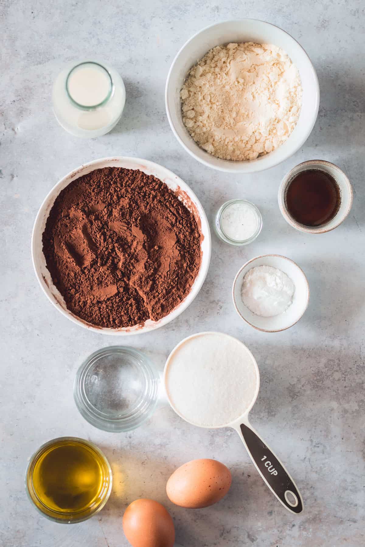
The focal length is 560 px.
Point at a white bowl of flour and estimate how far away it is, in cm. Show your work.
Position in the image: (219, 145)
Edge pixels: (235, 171), (244, 19)
Apparent size = √((244 - 235)² + (171 - 19)²) = 152 px
Real size ≈ 13.0 cm
Distance = focal length · real size / apparent size = 560 · 13.0 / 152 = 47.9 cm
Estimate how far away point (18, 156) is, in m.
0.516
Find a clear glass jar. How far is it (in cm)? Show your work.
Position in the image: (117, 388)
Edge pixels: (91, 423), (142, 353)
Apparent size = √((142 - 91)² + (423 - 353)²) = 87 px
Real size ≈ 8.0 cm
Distance = focal length · real size / apparent size = 560 · 8.0 / 87 = 51.5 cm
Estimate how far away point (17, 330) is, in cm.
52.0
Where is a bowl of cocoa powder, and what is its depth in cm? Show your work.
Position in the image: (120, 245)
Edge pixels: (32, 249), (209, 242)
Apparent size = √((209 - 32)² + (249 - 242)²) = 177 px
Real size ≈ 15.5 cm
Distance = focal length · real size / apparent size = 560 · 15.5 / 177 = 49.0 cm
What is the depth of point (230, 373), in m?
0.485
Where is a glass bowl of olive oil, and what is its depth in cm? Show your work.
Position in the image: (69, 479)
Edge pixels: (32, 456), (105, 503)
Apparent size = √((105 - 32)² + (503 - 456)²) = 87 px
Real size ≈ 7.6 cm
Distance = focal length · real size / apparent size = 560 · 7.6 / 87 = 48.9 cm
